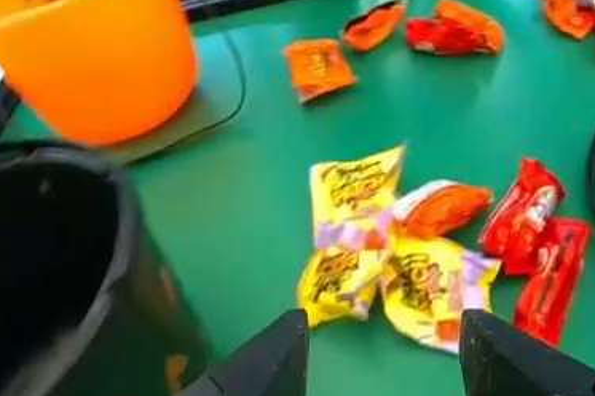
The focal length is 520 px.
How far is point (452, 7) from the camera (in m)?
0.447
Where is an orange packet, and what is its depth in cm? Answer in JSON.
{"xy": [319, 67], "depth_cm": 44.4}
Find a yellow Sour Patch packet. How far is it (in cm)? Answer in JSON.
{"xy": [337, 289], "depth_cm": 27.8}
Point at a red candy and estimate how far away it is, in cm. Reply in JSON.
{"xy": [517, 219], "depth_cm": 29.4}
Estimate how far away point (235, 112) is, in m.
0.452
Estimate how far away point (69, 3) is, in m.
0.347
